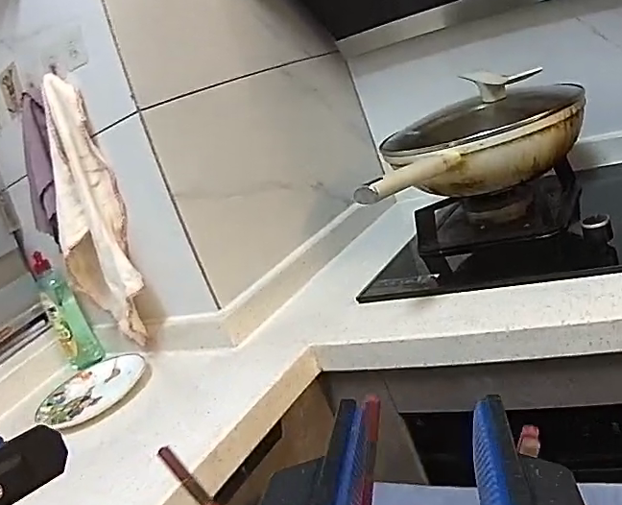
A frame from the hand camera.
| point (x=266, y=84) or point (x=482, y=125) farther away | Point (x=266, y=84). |
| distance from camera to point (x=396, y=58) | 1159 mm. |
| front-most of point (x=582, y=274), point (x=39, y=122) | Point (x=582, y=274). |
